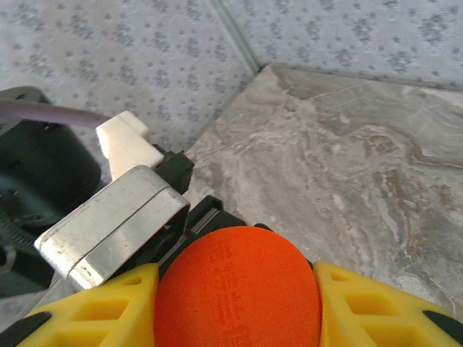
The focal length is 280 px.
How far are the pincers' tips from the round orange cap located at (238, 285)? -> about 0.017 m
